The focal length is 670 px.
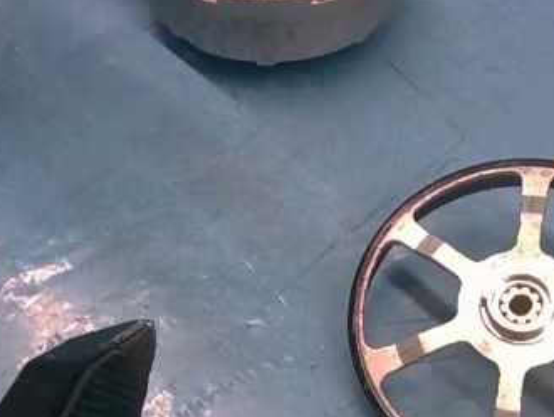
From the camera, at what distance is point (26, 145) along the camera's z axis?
0.22 metres

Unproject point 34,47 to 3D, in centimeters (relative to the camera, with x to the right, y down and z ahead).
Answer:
(-8.7, -5.7, 24.7)

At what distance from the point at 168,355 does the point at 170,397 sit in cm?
1.2

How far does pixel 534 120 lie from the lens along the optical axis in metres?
0.23

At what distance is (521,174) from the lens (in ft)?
0.60

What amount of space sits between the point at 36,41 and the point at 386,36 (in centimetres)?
13.0

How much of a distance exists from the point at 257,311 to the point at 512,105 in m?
0.12

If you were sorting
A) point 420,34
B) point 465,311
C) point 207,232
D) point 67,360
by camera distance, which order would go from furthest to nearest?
point 420,34
point 207,232
point 465,311
point 67,360

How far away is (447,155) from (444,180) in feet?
0.13

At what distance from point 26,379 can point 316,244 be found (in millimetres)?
133

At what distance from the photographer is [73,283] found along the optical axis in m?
0.19

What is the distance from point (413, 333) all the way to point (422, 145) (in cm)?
7.1

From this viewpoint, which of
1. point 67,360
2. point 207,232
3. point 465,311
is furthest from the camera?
point 207,232

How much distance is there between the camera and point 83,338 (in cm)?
9.0

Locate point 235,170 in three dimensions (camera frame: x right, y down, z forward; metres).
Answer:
(-0.013, -0.012, 0.218)

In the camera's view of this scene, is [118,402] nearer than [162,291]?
Yes

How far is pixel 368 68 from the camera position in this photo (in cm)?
24.7

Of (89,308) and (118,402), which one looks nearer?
(118,402)

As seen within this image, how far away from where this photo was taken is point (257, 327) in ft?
0.61

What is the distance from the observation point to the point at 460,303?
16.8cm

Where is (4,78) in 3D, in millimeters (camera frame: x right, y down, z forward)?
(-95, -45, 238)

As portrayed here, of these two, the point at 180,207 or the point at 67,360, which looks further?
the point at 180,207

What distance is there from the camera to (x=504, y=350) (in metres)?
0.16
